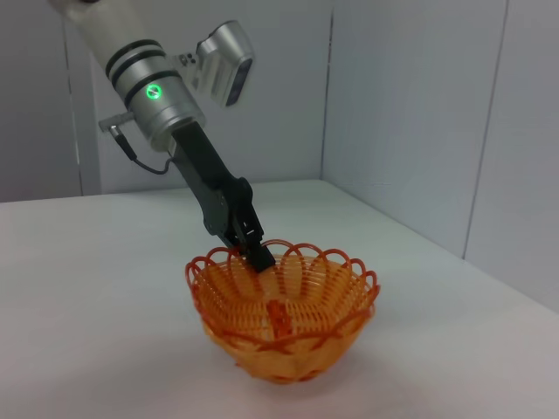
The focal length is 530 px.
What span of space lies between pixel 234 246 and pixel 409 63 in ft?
1.36

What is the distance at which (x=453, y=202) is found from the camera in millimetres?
670

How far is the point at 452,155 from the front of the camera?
663 mm

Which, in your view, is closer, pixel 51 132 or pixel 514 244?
pixel 514 244

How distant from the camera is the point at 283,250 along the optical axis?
67.1cm

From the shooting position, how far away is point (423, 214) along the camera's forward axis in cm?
73.1

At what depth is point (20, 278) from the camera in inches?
22.36

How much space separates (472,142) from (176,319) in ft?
1.29

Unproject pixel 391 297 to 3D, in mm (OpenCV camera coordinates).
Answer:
(114, 92, 563)

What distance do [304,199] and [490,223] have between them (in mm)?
339

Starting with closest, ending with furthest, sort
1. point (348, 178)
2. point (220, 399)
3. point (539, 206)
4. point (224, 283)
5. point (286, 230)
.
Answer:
1. point (220, 399)
2. point (224, 283)
3. point (539, 206)
4. point (286, 230)
5. point (348, 178)

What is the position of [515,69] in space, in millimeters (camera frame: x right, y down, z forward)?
(241, -149, 559)

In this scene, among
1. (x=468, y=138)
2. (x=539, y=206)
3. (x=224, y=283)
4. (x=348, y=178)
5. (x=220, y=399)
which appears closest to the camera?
(x=220, y=399)

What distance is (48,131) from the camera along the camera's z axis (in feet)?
3.87

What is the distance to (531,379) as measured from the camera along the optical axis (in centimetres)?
43.8

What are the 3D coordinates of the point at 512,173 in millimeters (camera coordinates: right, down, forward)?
(246, -41, 577)

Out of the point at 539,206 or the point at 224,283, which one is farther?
the point at 539,206

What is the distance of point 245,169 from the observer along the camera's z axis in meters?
0.95

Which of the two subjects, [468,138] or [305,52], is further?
[305,52]

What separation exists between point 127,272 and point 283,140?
45.2 centimetres

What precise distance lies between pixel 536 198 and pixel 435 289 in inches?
5.55

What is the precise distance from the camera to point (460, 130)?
64.4cm

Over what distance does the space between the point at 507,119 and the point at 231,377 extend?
0.40 metres
